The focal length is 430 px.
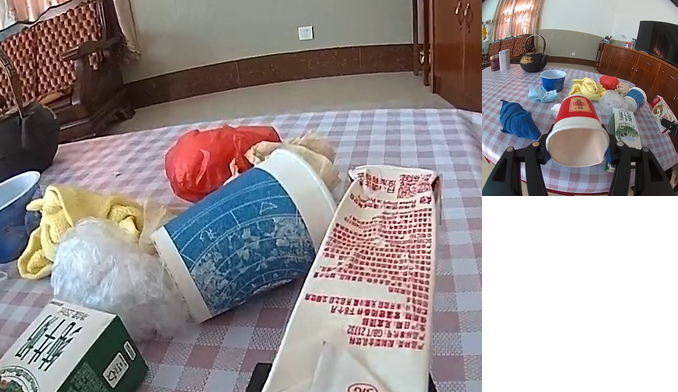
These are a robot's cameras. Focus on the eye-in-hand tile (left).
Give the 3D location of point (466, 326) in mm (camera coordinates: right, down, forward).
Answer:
(106, 61, 174)

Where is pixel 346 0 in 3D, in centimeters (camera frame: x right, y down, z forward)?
(57.6, -122.0, 236.0)

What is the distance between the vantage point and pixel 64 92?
2.080m

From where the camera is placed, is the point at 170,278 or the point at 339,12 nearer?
the point at 170,278

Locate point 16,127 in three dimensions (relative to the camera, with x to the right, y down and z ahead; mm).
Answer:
(-297, -98, 498)

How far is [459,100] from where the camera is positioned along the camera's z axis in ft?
5.666

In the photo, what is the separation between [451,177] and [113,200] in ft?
0.827

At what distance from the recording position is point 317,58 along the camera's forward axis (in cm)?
255.5

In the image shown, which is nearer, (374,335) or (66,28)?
(374,335)

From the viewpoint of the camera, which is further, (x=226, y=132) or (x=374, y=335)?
(x=226, y=132)

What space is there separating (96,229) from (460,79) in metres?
1.876

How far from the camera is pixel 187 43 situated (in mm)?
2579

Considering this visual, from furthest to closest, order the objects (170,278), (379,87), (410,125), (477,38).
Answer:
(379,87)
(477,38)
(410,125)
(170,278)

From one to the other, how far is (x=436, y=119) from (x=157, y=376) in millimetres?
378

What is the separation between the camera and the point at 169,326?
8.14 inches

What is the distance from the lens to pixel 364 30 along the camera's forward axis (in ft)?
7.992

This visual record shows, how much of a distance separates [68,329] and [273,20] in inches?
101.28

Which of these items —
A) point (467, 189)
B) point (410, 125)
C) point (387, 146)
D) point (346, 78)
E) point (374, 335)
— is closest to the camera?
point (374, 335)

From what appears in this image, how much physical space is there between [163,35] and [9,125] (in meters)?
2.272

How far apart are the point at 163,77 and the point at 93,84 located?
59.8cm

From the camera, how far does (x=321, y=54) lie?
99.96 inches

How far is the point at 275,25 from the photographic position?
2.484m

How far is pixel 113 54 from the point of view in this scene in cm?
247.5
